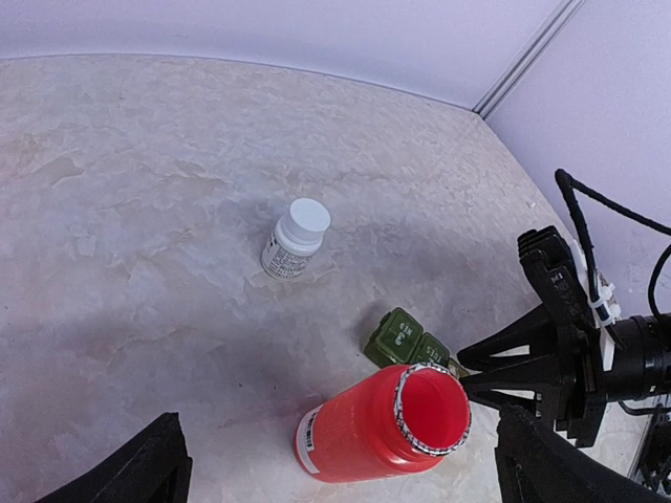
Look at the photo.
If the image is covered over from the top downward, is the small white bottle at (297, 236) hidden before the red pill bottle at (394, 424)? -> yes
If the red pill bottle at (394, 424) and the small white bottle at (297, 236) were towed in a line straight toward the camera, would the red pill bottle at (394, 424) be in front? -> yes
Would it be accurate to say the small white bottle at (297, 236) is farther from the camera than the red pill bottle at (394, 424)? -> yes
